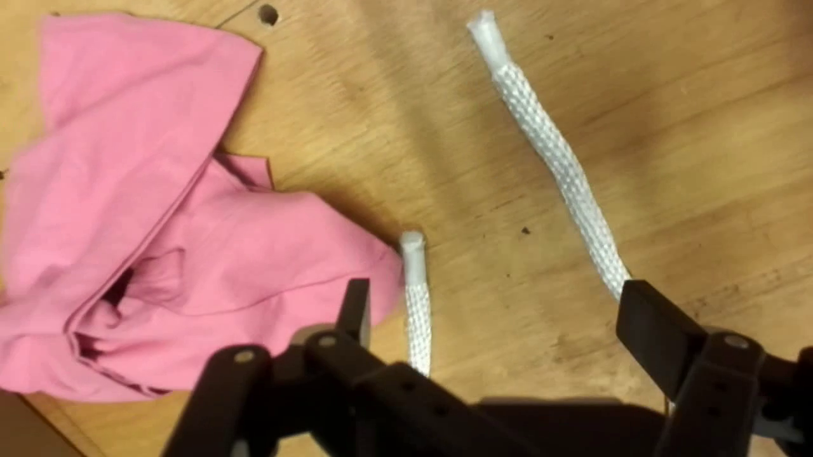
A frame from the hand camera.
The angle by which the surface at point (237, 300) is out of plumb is 60°.
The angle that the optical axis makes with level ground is 66°.
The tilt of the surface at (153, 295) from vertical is 29°.
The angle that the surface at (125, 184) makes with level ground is 28°.
